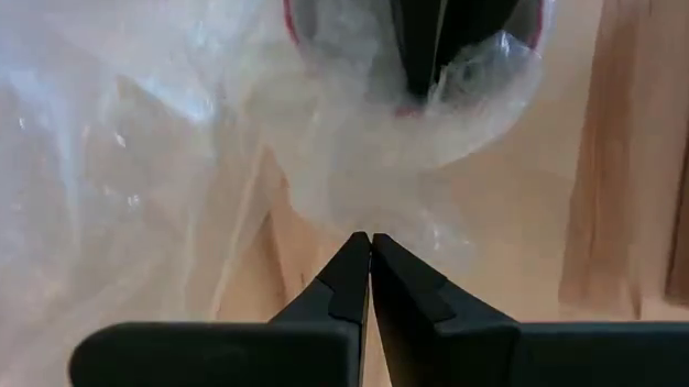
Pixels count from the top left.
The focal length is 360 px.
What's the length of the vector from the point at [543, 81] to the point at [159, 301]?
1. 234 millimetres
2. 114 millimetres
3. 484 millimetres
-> 1
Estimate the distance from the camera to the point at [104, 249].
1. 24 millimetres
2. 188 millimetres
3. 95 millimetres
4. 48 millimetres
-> 2
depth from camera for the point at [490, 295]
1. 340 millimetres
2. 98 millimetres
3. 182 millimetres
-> 3
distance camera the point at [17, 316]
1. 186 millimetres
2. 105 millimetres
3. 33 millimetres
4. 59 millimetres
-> 1
